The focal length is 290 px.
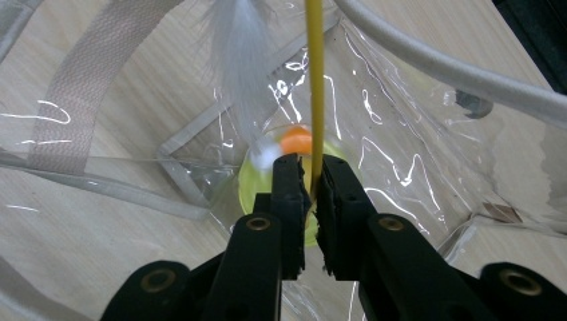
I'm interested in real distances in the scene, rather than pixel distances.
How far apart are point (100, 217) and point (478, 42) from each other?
0.392m

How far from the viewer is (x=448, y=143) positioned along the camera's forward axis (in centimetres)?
28.9

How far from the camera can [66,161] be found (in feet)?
0.494

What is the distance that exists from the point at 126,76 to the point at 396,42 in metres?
0.218

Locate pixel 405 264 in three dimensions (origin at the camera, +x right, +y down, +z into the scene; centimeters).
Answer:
(2.5, 2.1, 5.8)

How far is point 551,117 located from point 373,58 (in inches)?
8.36

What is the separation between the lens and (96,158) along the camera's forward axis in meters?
0.223

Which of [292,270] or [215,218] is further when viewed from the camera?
[215,218]

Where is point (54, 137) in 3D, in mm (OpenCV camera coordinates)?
(-117, -12, 148)

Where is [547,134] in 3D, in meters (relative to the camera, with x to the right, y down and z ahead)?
(0.286, -0.028, 0.312)

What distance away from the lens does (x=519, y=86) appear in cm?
7.8

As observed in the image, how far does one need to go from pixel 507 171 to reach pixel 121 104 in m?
0.374

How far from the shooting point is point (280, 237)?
68 mm

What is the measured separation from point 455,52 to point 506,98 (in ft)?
0.854

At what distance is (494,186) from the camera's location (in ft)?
0.971

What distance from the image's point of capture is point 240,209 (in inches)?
9.55

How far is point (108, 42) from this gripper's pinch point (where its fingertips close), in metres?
0.125

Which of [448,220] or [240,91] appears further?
[448,220]

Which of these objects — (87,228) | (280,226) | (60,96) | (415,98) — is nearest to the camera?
(280,226)

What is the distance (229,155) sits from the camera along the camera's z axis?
9.60 inches

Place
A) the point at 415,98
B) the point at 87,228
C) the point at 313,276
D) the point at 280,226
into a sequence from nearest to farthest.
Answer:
1. the point at 280,226
2. the point at 87,228
3. the point at 313,276
4. the point at 415,98

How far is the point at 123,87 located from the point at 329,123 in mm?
174

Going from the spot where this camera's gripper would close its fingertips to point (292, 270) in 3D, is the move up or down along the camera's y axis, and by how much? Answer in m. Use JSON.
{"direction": "down", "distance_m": 0.025}

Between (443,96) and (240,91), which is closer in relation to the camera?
(240,91)

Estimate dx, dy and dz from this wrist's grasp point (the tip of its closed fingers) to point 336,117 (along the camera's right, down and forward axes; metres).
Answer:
(0.040, -0.046, 0.154)

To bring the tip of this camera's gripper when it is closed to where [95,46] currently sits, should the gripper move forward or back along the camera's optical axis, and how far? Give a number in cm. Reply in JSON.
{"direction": "forward", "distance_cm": 3.5}

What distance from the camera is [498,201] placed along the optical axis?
0.287 meters
